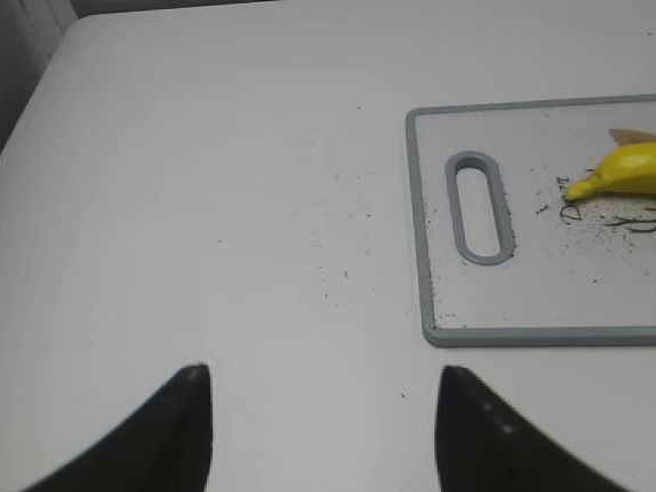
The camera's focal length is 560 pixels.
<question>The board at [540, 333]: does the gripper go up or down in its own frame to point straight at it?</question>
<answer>Down.</answer>
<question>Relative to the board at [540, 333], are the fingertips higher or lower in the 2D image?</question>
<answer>Lower.</answer>
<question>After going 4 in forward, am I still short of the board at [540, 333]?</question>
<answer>Yep.</answer>
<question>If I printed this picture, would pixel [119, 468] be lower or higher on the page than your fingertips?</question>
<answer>Lower.</answer>
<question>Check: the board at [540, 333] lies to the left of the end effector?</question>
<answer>Nope.</answer>
